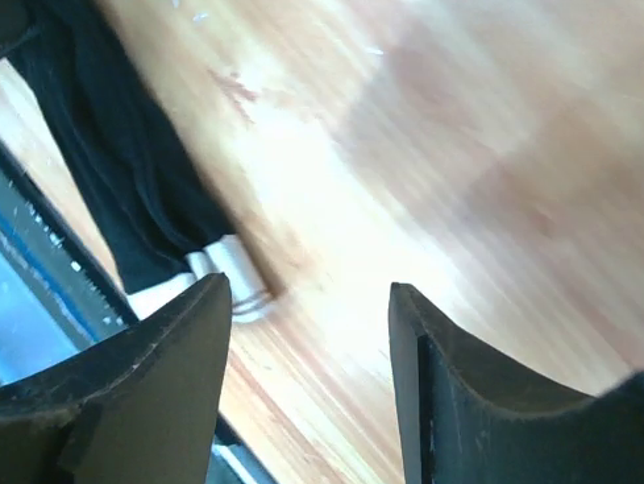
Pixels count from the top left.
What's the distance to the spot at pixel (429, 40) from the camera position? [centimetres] about 14.0 cm
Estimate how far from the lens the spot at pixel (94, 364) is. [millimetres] about 88 mm
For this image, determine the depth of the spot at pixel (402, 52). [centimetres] about 14.7 cm
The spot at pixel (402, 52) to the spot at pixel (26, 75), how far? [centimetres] about 20.2 cm
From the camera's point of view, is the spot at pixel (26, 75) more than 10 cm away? yes
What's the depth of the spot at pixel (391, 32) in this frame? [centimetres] about 14.5 cm
